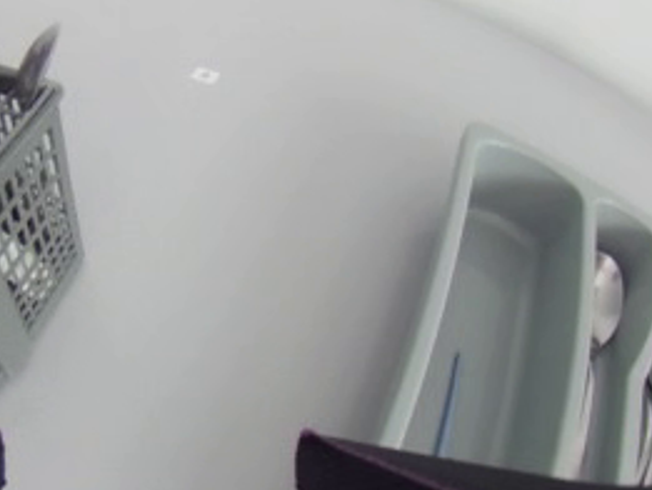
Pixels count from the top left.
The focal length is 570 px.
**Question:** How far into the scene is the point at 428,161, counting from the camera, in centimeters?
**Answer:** Approx. 39.8 centimeters

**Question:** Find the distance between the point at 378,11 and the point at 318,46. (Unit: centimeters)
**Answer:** Approx. 10.5 centimeters

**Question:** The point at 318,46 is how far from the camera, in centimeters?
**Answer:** Approx. 45.6 centimeters

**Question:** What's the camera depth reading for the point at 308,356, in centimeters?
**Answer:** Approx. 28.7 centimeters

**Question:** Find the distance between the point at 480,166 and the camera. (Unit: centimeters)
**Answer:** Approx. 33.9 centimeters

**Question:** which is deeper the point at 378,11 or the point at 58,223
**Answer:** The point at 378,11

